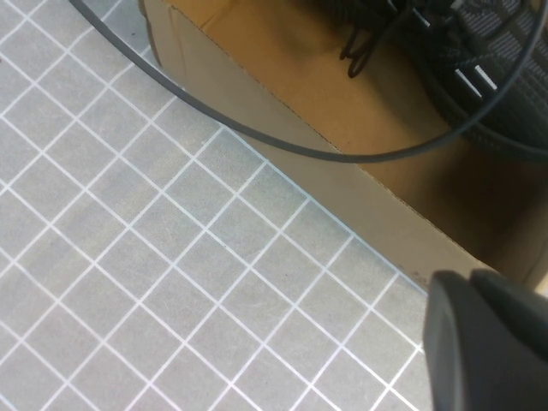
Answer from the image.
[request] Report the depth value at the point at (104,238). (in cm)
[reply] 41.7cm
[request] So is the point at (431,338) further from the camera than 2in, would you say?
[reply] Yes
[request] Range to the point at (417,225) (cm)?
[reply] 31.7cm
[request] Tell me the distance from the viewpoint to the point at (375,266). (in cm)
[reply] 42.6cm
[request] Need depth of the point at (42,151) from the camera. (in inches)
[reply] 16.9in
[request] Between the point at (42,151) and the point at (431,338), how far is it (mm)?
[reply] 393mm
